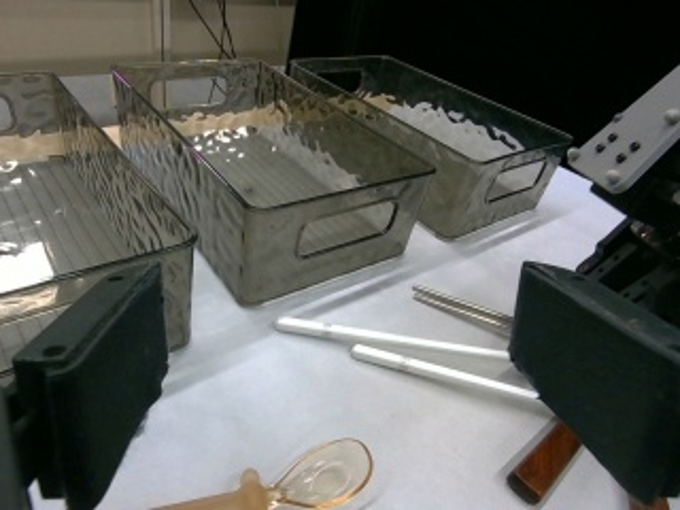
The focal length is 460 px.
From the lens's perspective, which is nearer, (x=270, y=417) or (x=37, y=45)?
(x=270, y=417)

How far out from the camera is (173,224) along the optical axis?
23.6 centimetres

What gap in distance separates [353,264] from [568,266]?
0.20 metres

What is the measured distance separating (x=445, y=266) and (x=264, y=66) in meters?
0.28

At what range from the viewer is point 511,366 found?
0.30 m

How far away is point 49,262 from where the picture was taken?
0.943ft

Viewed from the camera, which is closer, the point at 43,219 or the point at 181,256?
the point at 181,256

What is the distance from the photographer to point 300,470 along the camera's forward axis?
217 millimetres

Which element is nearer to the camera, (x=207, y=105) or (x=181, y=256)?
(x=181, y=256)

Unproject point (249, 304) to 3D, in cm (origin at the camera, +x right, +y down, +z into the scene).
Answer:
(-5.9, 3.2, 29.6)

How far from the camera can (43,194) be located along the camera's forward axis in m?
0.34

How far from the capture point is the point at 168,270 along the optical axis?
0.713ft

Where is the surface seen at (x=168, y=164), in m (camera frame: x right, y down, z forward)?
(-0.128, -0.068, 0.336)

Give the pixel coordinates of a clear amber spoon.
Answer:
(321, 474)

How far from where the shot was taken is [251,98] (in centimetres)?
49.9

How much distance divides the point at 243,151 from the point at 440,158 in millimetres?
202

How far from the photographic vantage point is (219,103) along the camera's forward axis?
48.3 centimetres

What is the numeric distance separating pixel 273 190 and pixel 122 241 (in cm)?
14.5
